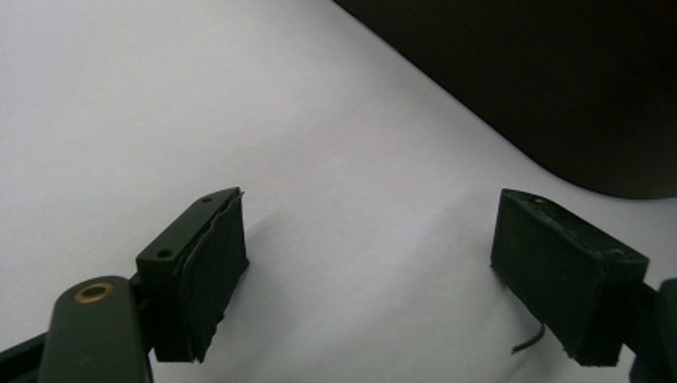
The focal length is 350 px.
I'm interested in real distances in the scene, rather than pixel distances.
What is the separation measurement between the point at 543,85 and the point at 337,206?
0.072 meters

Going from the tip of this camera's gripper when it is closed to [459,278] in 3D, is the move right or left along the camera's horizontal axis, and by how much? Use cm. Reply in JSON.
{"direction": "right", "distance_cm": 2.6}

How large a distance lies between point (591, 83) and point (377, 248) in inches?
2.92

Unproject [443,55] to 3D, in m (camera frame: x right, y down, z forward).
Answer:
(0.039, -0.051, 0.128)

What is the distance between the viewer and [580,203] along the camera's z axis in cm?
11.5

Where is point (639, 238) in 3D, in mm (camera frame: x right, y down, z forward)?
(87, 14, 99)

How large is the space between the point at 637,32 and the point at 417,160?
65mm

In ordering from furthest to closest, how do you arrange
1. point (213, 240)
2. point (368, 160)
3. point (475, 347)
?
point (368, 160), point (475, 347), point (213, 240)

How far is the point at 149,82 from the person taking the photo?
5.56 inches

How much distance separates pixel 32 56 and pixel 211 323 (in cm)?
15.6

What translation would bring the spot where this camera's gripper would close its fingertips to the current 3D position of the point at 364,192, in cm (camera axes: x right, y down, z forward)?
(-0.1, -0.7, 0.4)

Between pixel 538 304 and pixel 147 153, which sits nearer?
pixel 538 304

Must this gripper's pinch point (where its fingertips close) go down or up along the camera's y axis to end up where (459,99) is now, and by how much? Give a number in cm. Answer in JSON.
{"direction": "up", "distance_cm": 4.3}

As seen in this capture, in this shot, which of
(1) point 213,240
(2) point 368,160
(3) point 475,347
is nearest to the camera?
(1) point 213,240

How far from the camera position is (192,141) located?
12.7 centimetres

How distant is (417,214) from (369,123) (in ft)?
0.132

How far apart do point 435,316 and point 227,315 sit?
0.058 meters

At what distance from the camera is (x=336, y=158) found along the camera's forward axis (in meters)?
0.124

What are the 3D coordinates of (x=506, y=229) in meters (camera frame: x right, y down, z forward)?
(0.043, 0.009, 0.087)

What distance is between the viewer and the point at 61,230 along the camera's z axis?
4.42 inches

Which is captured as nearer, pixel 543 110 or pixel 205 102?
pixel 543 110

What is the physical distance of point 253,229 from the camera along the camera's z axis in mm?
112

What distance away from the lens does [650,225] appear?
0.109m

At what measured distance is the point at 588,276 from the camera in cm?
6.3

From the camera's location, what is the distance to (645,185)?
10.6cm

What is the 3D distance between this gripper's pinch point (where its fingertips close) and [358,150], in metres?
0.025
